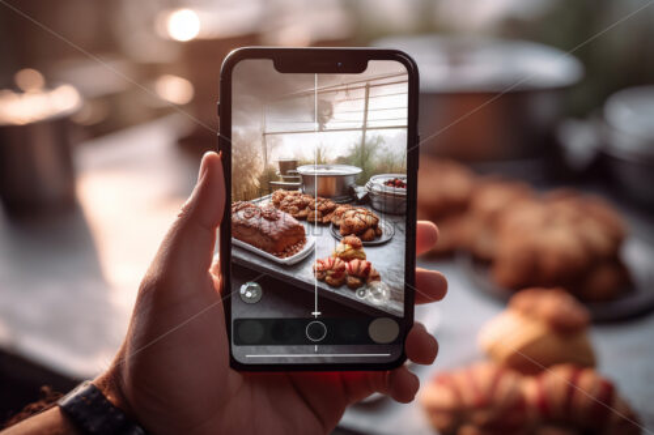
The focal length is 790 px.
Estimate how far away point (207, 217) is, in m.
0.597
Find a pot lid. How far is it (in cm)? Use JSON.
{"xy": [485, 64], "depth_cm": 117.1}
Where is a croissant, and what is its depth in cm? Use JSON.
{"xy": [580, 401], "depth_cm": 69.1}
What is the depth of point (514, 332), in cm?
78.4
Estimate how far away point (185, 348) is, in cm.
60.4
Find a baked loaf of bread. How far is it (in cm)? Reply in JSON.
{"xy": [561, 246], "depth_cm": 88.7}
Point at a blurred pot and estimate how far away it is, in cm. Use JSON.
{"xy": [489, 96], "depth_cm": 105.8}
